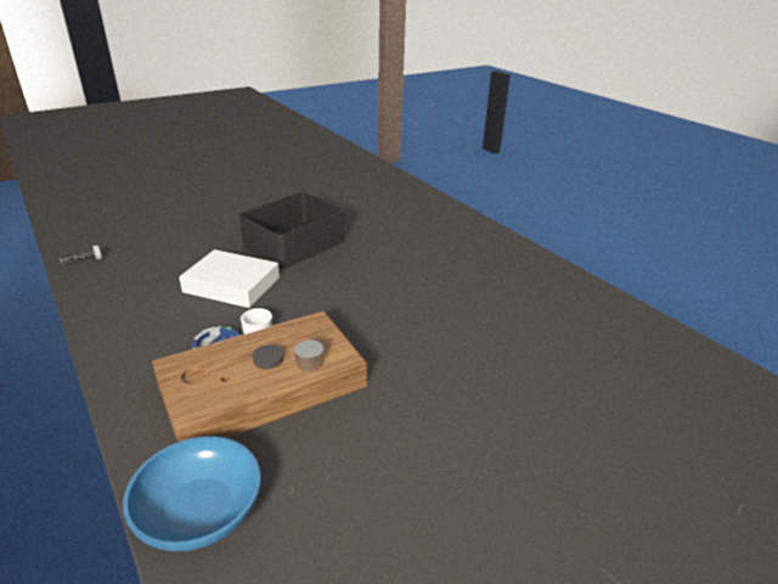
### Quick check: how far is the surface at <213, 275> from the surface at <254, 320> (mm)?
~99 mm

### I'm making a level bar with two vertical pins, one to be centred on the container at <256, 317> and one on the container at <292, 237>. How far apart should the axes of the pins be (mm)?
~224 mm

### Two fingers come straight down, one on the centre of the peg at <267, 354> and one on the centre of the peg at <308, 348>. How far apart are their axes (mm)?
~43 mm

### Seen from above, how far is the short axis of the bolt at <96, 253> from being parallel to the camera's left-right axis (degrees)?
~55 deg

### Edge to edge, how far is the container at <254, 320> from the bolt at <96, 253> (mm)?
~280 mm

